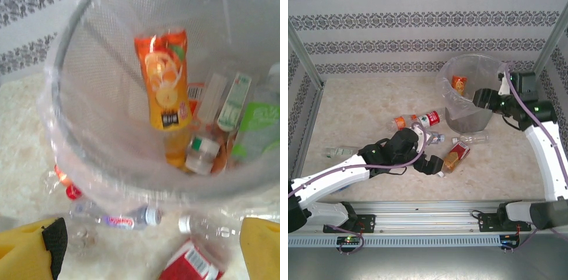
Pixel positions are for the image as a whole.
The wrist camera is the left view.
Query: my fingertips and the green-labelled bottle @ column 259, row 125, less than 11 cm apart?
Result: No
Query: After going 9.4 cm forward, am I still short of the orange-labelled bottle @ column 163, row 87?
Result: Yes
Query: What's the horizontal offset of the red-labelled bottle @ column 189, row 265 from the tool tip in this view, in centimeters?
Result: 5.2 cm to the right
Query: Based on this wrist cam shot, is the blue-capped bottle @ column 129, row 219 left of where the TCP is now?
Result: Yes
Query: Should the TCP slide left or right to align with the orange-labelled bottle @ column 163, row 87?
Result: Right
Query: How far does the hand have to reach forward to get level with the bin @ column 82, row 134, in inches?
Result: ~4.0 in
